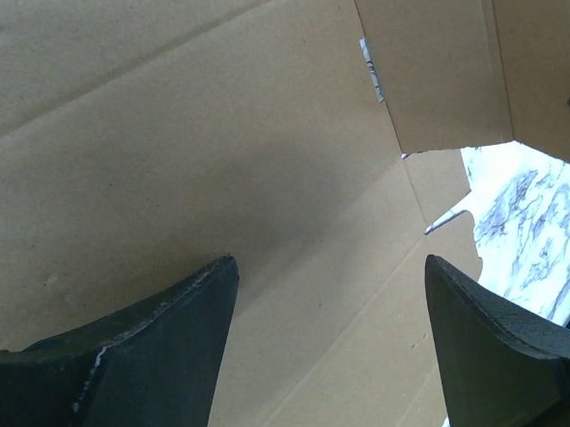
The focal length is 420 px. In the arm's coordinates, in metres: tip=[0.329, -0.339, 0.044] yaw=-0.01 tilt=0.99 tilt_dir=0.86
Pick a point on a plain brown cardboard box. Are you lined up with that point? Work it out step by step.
Plain brown cardboard box: pixel (166, 134)
Where the gripper would land, going straight down: (280, 249)
Gap right in the image ≈ -0.042 m
Gap up in the image ≈ 0.046 m
Image right, in the arm's axes = (cos(yaw), sin(yaw)) = (cos(-0.01), sin(-0.01)) = (1.000, -0.010)
Image up, in the arm's axes = (-sin(yaw), cos(yaw)) = (0.010, 1.000)
Move = gap right × image right + gap up × image up = -0.042 × (1.000, -0.010) + 0.046 × (0.010, 1.000) = (-0.042, 0.046) m
New position = tip + move = (0.329, -0.339) + (-0.042, 0.046) = (0.287, -0.293) m
Distance to move = √((-0.042)² + 0.046²) = 0.062 m
Lined up (within 0.02 m)? 0.062 ≥ 0.02, so no
